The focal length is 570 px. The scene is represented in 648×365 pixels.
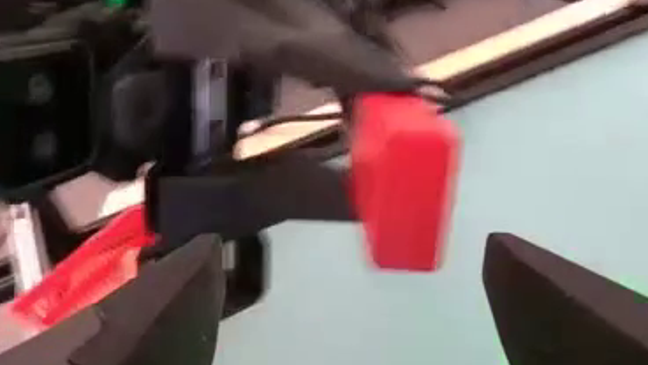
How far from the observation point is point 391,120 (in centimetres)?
11.1

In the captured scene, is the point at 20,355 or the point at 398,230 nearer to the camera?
the point at 20,355

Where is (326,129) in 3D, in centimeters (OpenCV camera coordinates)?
(0.2, -6.0, 64.3)

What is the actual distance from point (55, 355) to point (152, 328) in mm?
12

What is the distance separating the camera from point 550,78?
0.57 metres

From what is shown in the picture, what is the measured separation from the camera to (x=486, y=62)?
63.7 centimetres

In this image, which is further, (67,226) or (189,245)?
(67,226)

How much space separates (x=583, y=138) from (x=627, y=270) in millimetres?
156

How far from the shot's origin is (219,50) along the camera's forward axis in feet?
0.50

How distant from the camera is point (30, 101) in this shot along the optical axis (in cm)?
15.7

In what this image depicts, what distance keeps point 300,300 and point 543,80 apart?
33.8cm

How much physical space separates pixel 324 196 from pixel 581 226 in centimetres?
28.6

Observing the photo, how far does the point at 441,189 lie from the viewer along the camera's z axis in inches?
4.12

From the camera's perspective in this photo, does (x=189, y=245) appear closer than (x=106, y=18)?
Yes

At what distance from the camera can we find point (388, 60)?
136mm

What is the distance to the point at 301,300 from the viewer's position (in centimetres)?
43.5

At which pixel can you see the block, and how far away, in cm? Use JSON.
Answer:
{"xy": [402, 182], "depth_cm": 10.7}

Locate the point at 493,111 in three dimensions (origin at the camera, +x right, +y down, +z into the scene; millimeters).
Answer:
(165, -70, 561)
